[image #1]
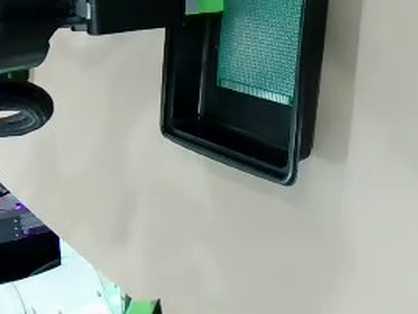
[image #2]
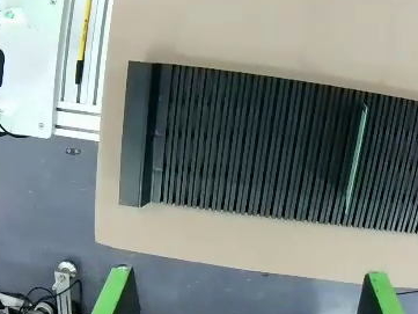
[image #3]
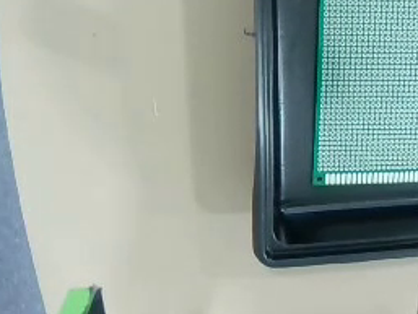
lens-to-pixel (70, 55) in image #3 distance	24.8 cm.
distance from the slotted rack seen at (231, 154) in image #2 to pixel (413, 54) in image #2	27.1 cm.
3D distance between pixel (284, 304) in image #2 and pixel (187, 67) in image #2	133.1 cm.
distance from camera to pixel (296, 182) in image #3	26.6 cm.
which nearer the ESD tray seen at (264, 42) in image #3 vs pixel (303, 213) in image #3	The ESD tray seen at (264, 42) in image #3.
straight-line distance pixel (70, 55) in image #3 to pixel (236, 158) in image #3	8.7 cm.
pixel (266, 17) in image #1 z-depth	36.3 cm.
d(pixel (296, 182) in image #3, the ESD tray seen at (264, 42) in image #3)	7.9 cm.
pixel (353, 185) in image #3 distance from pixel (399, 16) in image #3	8.1 cm.
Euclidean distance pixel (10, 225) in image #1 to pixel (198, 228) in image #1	173.7 cm.
